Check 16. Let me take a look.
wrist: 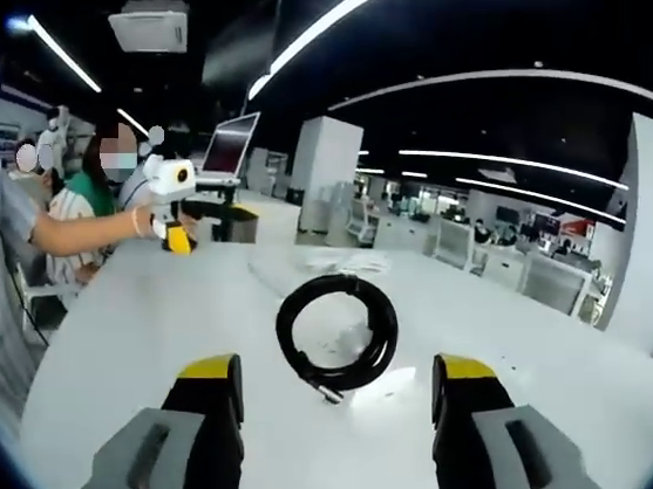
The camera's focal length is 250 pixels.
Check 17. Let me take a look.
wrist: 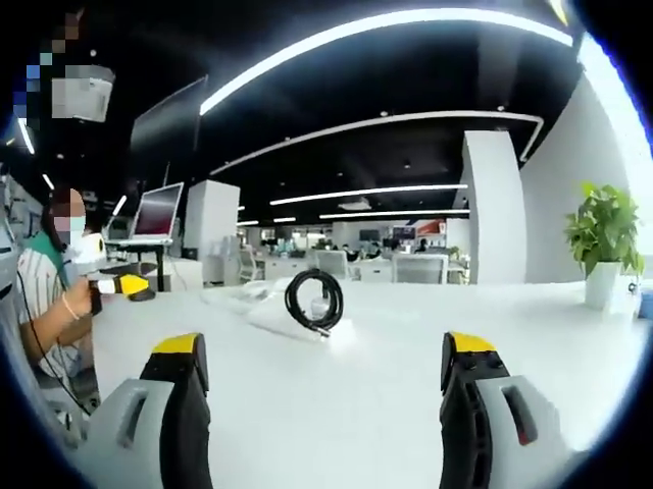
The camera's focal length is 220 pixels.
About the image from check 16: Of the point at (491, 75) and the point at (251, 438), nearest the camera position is the point at (251, 438).
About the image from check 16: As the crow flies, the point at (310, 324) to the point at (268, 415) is 14 centimetres.
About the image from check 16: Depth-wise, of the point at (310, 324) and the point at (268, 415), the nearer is the point at (268, 415).
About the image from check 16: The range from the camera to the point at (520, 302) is 61 centimetres.
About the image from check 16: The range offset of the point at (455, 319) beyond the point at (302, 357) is 27 centimetres.
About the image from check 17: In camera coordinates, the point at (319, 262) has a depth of 312 centimetres.
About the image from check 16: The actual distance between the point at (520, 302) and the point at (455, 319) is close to 40 centimetres.
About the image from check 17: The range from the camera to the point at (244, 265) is 395 centimetres.
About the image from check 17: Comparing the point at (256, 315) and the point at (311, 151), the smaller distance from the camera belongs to the point at (256, 315).
